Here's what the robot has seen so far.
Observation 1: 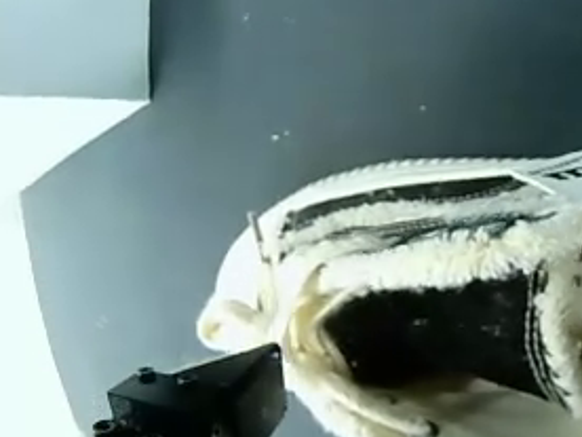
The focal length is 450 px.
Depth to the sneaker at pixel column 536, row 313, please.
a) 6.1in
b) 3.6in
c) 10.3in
b
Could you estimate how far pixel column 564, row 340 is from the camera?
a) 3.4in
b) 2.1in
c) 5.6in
a
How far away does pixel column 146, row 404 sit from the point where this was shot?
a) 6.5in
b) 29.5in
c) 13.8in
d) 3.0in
d
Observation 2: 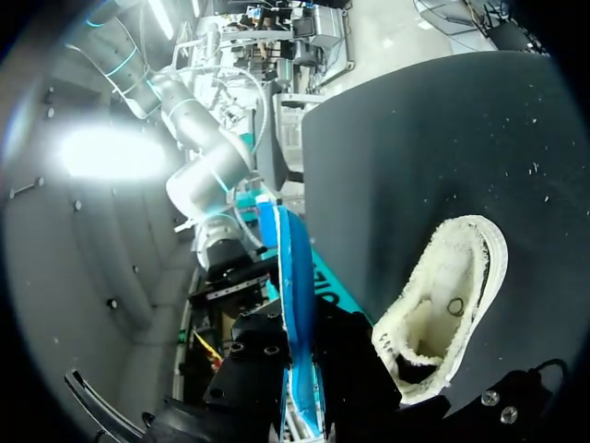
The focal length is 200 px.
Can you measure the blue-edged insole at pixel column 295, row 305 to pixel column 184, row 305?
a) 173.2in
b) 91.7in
a
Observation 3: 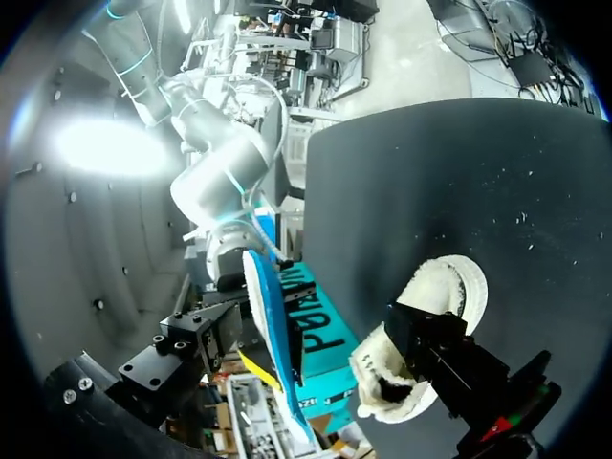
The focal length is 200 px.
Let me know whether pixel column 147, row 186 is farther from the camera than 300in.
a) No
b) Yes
a
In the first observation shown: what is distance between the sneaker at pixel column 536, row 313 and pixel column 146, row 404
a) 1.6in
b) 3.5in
b
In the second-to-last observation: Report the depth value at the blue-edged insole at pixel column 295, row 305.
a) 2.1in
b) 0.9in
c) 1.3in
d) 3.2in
d
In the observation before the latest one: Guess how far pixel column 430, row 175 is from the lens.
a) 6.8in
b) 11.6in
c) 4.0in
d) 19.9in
a
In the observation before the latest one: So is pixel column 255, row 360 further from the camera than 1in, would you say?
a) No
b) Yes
b
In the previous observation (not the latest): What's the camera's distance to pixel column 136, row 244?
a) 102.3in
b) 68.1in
a
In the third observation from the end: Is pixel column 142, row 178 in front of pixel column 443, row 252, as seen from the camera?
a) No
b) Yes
a
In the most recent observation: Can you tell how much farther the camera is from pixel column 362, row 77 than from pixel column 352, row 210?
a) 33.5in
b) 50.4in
a
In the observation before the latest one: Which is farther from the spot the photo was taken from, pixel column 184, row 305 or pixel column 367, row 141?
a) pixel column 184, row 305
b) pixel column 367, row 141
a
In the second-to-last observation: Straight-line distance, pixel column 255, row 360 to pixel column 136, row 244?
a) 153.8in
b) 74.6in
a
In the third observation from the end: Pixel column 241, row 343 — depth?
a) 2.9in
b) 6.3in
b
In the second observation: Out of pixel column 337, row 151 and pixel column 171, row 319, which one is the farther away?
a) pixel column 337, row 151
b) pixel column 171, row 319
b
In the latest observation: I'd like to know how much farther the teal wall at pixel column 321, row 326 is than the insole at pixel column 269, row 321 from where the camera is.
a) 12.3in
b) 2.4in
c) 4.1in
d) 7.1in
a
